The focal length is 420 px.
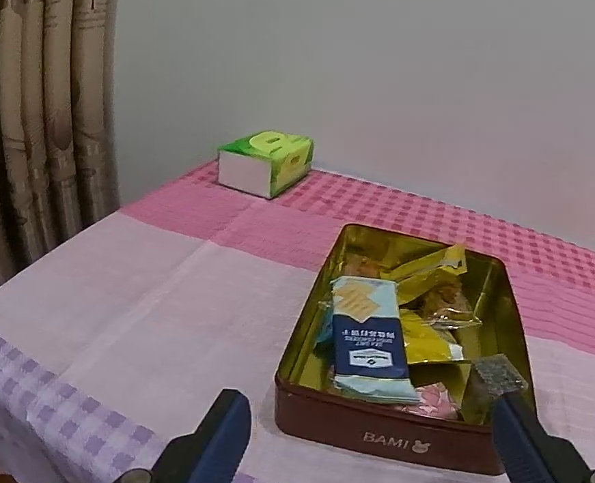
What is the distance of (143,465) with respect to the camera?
23.2cm

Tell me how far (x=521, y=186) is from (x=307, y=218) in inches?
13.73

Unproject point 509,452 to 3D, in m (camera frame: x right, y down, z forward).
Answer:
(0.051, 0.052, 0.084)

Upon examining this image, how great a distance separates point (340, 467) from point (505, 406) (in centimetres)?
18.9

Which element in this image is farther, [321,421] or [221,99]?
[221,99]

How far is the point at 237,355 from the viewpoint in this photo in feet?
1.091

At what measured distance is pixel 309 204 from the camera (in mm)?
597

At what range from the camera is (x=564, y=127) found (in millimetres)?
532

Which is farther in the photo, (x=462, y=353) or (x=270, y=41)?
(x=270, y=41)

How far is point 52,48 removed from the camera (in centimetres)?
70.0

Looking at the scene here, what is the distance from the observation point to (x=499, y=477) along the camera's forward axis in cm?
23.4

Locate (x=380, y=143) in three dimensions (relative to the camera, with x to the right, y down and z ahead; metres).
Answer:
(0.133, -0.163, 0.672)

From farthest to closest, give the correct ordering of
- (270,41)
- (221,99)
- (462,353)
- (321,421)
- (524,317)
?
1. (221,99)
2. (270,41)
3. (524,317)
4. (462,353)
5. (321,421)

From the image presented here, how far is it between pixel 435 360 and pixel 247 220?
1.016ft

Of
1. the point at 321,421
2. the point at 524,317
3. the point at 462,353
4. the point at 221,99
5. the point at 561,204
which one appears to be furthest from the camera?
the point at 221,99

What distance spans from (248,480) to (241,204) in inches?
15.76

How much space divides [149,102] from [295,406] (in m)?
0.773

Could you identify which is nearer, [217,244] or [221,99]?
[217,244]

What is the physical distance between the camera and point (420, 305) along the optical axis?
391mm

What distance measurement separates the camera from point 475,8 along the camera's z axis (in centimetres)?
51.9

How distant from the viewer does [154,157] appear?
884 mm

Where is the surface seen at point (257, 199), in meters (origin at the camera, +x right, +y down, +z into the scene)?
(-0.058, -0.060, 0.597)

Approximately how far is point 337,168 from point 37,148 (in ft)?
2.084
